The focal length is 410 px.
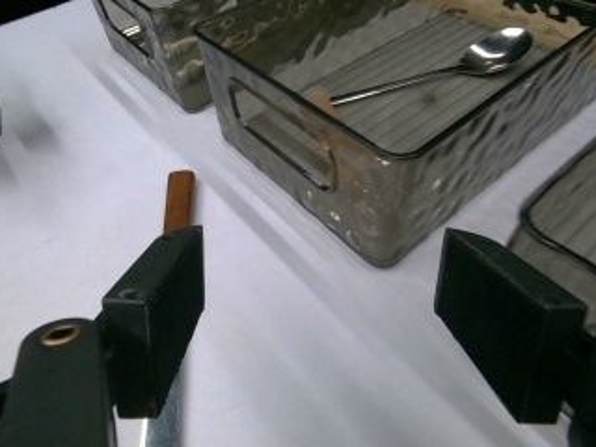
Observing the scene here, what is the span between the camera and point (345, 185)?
182mm

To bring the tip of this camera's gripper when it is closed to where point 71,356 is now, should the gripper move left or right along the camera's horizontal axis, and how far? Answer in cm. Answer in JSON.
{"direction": "left", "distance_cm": 3.8}

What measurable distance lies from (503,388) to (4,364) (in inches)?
8.34

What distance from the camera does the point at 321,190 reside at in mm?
203

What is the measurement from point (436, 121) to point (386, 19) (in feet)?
0.358

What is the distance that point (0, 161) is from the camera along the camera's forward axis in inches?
11.06

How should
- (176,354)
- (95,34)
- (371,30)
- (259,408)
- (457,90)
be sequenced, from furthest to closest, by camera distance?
(95,34) > (371,30) > (457,90) > (259,408) > (176,354)

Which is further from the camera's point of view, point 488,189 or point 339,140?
point 488,189

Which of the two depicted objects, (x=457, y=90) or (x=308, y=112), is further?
(x=457, y=90)

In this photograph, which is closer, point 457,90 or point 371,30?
point 457,90

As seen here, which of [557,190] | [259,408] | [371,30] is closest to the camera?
[557,190]

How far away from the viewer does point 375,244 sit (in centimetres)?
19.4

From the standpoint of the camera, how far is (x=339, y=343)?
0.601ft

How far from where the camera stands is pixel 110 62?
1.168 ft

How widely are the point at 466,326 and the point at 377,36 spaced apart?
0.295m

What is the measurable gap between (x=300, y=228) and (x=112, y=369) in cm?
16.3

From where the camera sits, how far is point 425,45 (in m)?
0.333

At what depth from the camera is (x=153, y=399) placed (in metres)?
0.068

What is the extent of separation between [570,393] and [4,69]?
1.527 feet

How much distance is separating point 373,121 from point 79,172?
0.664ft

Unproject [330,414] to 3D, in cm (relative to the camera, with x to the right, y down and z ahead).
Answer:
(1.3, 7.8, 16.5)

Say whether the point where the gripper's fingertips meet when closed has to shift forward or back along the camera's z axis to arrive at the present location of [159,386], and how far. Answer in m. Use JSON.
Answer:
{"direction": "back", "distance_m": 0.043}

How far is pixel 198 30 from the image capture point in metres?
0.213

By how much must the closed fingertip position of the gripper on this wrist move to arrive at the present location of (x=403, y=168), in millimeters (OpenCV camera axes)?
(34, -27, 37)

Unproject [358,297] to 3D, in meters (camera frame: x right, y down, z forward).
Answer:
(0.029, 0.036, 0.197)

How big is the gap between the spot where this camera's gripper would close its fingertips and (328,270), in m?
0.096

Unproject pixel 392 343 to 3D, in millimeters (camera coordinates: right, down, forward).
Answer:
(42, 53, 182)
